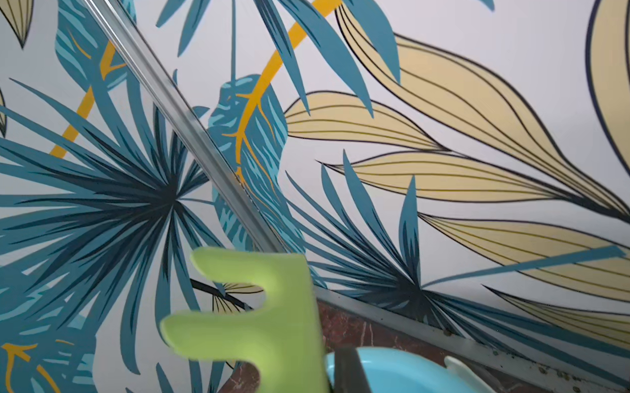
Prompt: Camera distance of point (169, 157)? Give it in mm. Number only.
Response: 569

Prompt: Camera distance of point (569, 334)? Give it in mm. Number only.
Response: 304

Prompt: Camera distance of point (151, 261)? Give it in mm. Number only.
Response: 555

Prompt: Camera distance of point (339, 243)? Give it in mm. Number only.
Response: 494

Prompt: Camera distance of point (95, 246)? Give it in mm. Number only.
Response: 510

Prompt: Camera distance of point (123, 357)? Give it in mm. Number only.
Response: 536

